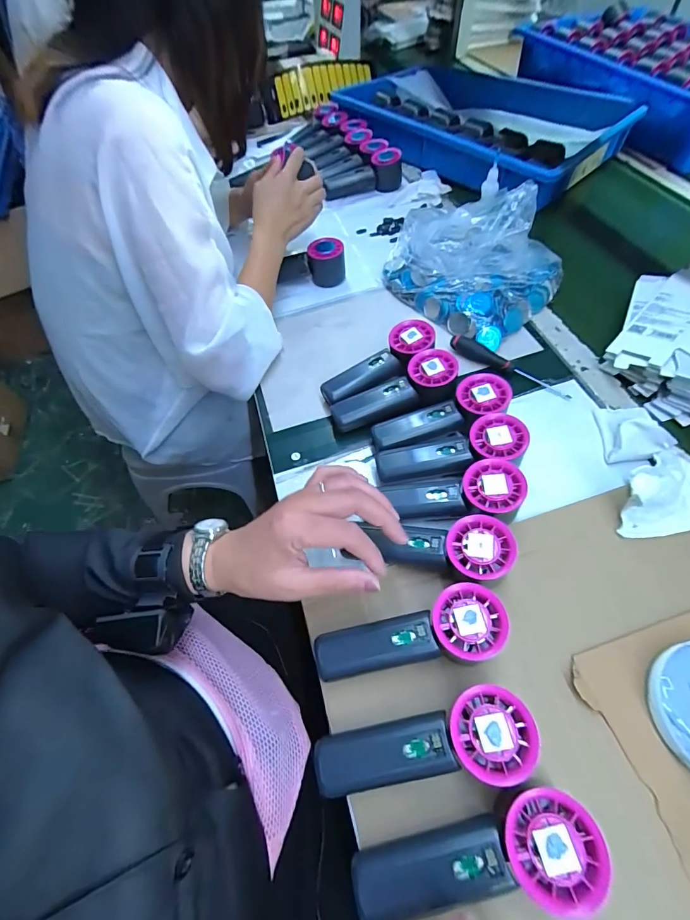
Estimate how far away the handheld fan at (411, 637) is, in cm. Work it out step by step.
Edges: (313, 645), (509, 619)
Physical size across the line of sight ~ 16.5 cm
Apparent size = sqrt((509 - 313)**2 + (645 - 619)**2) = 198 px
Focal length ~ 390 px
Depth = focal length * physical size / apparent size = 390 * 16.5 / 198 = 32.5 cm
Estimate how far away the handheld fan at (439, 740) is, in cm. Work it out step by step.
Edges: (314, 749), (539, 735)
Physical size across the line of sight ~ 16.7 cm
Apparent size = sqrt((539 - 314)**2 + (749 - 735)**2) = 225 px
Depth = focal length * physical size / apparent size = 390 * 16.7 / 225 = 28.9 cm
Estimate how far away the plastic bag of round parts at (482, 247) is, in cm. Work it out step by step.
Edges: (402, 302), (535, 184)
Physical size across the line of sight ~ 26.5 cm
Apparent size = sqrt((535 - 402)**2 + (302 - 184)**2) = 178 px
Depth = focal length * physical size / apparent size = 390 * 26.5 / 178 = 58.1 cm
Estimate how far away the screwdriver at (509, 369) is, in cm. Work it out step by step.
Edges: (451, 337), (569, 400)
Physical size across the line of sight ~ 17.1 cm
Apparent size = sqrt((569 - 451)**2 + (400 - 337)**2) = 134 px
Depth = focal length * physical size / apparent size = 390 * 17.1 / 134 = 49.8 cm
